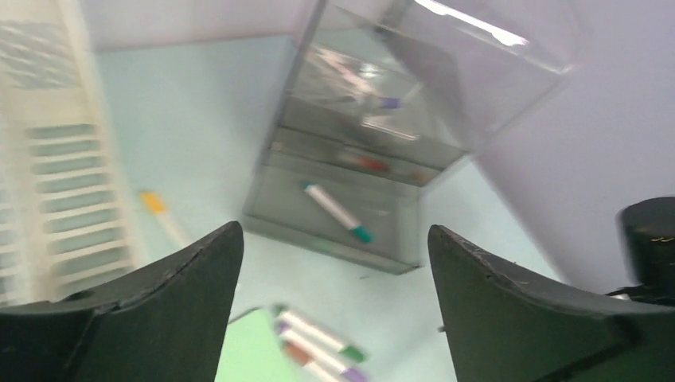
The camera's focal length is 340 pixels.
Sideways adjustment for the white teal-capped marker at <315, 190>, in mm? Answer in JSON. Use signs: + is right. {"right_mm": -32}
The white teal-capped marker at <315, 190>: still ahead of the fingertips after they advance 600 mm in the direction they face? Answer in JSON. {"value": false}
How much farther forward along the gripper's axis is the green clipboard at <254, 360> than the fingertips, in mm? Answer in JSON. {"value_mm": 13}
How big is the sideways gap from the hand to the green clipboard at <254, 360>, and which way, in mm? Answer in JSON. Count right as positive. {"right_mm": -90}
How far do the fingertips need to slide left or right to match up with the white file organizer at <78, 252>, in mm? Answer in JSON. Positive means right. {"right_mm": -265}
